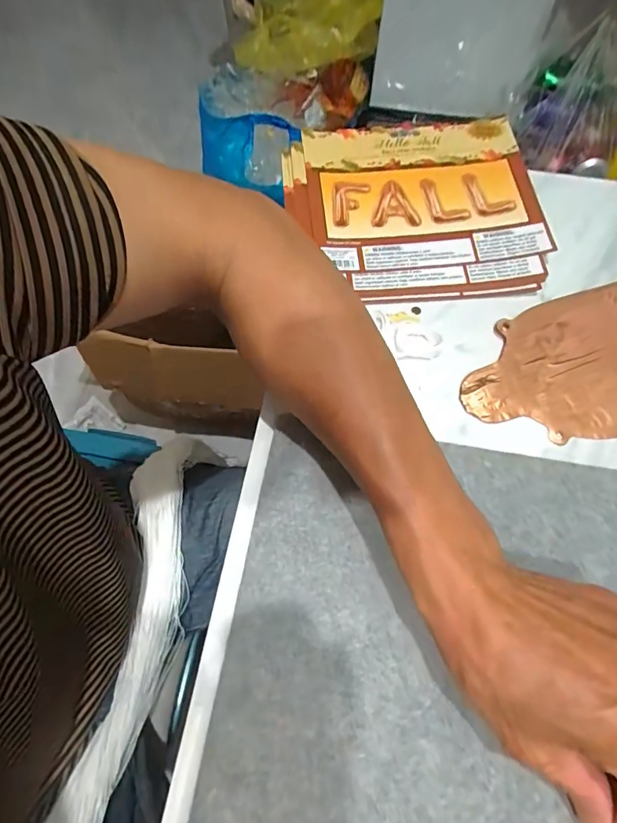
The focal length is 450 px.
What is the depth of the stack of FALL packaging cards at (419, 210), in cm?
38.3
